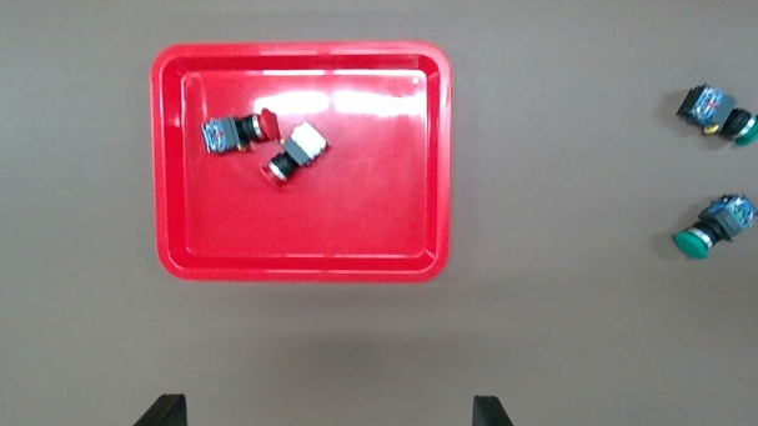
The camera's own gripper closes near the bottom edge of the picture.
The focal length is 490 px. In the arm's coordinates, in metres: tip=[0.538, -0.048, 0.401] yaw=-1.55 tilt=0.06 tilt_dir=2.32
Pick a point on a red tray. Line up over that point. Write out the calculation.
Red tray: pixel (360, 216)
Spot straight below the gripper: (370, 230)
Offset right in the picture ≈ -0.012 m
Offset up in the picture ≈ 0.017 m
Picture right, in the arm's axes = (cos(yaw), sin(yaw)) = (cos(-1.55), sin(-1.55)) = (0.021, -1.000)
Picture up, in the arm's axes = (-sin(yaw), cos(yaw)) = (1.000, 0.021)
Move = offset right · picture right + offset up · picture up = -0.012 · (0.021, -1.000) + 0.017 · (1.000, 0.021) = (0.017, 0.012) m
Target = tip + move = (0.538, -0.048) + (0.017, 0.012) = (0.555, -0.036) m
Length of the move = √(0.017² + 0.012²) = 0.021 m
Already lined up (within 0.02 m)? 0.021 ≥ 0.02, so no
